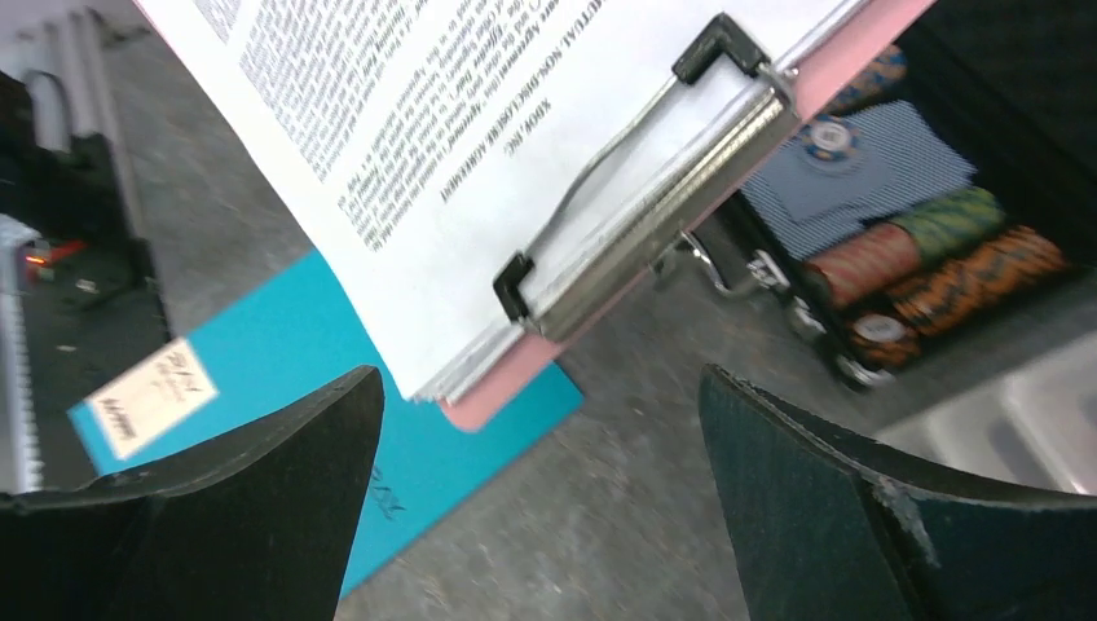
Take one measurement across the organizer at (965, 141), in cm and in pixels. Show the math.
Actual size ≈ 20.5 cm
Edge pixels: (864, 80), (1053, 287)
Apparent size = √((1053 - 864)² + (287 - 80)²) = 280 px
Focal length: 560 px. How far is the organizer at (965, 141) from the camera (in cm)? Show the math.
Depth = focal length × actual size / apparent size = 560 × 20.5 / 280 = 41.0 cm
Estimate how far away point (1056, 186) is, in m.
0.397
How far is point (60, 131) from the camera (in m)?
0.570
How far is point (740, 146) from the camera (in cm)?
12.6
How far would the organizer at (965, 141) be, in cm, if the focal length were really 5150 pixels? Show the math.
Depth = focal length × actual size / apparent size = 5150 × 20.5 / 280 = 377.1 cm
